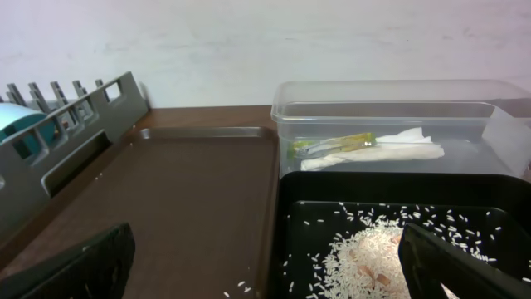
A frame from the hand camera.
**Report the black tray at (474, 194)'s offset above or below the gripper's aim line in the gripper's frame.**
Down: 0.106 metres

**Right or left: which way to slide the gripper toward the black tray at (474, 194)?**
Right

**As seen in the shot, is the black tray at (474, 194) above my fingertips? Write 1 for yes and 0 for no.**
1

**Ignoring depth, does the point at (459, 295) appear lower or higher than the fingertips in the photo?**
Lower

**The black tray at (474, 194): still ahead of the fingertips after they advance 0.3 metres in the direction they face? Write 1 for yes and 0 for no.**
0

